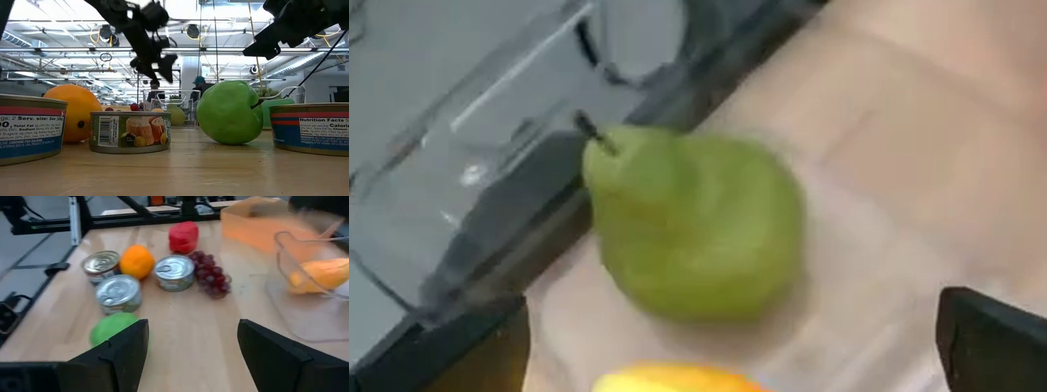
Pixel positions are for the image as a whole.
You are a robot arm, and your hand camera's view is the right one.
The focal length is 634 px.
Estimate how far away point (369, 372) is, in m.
0.075
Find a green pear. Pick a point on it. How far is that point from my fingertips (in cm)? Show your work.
Where the fingertips would meet: at (730, 311), depth ≈ 11.0 cm
Green pear: at (696, 224), depth ≈ 21.5 cm
Ahead = object depth - fingertip depth = 21.5 - 11.0 = 10.5 cm
Right of the fingertips ≈ -0.2 cm
Down from the fingertips ≈ -1.1 cm
Distance = √(ahead² + right² + down²) = √(10.5² + (-0.2)² + (-1.1)²) = 10.6 cm
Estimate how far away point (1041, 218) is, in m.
0.247
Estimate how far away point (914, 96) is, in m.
0.290
